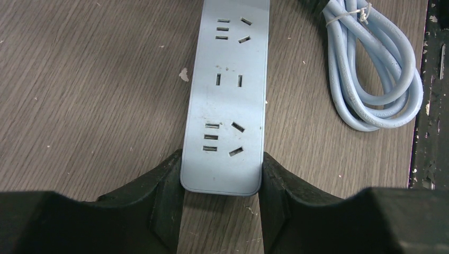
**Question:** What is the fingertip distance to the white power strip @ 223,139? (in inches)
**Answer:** 1.1

